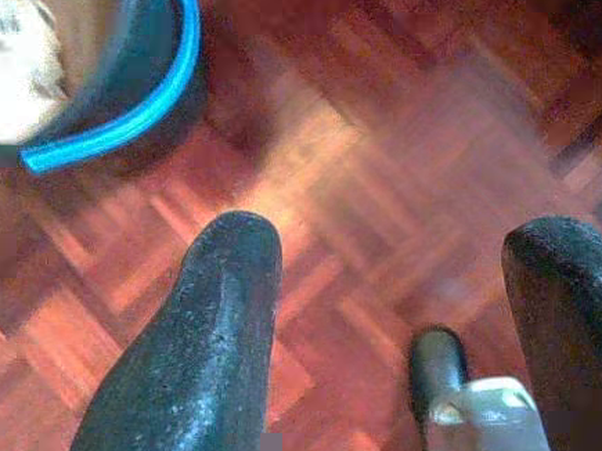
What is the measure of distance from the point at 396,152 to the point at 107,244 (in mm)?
376

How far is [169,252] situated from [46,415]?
0.253m

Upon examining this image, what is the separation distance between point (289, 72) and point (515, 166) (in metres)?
0.297

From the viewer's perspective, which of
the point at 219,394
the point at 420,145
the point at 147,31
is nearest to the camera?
the point at 219,394

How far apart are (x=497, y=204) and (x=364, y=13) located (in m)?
0.284

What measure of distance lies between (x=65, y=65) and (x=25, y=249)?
273mm

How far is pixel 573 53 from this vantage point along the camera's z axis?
2.075 feet

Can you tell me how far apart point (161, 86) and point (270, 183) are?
23.1 cm

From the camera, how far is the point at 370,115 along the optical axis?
0.672 meters

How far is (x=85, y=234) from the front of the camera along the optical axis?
0.724 metres

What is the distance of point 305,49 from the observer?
2.250ft

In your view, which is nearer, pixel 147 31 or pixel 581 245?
pixel 581 245

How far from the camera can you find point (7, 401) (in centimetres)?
73.4

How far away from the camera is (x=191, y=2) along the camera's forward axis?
1.662 ft

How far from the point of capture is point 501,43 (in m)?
0.647

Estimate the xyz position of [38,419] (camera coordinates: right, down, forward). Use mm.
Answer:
(-323, 240, 725)

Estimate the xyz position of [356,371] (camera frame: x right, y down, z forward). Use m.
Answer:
(0.066, 0.174, 0.666)

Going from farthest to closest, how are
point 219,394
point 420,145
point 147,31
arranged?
point 420,145 → point 147,31 → point 219,394

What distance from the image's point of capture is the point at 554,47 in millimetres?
637

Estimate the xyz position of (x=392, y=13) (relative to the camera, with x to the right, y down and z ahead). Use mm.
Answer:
(112, -261, 669)

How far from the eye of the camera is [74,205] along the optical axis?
2.384ft

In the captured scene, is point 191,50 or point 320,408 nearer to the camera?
point 191,50

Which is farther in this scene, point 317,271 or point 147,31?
point 317,271
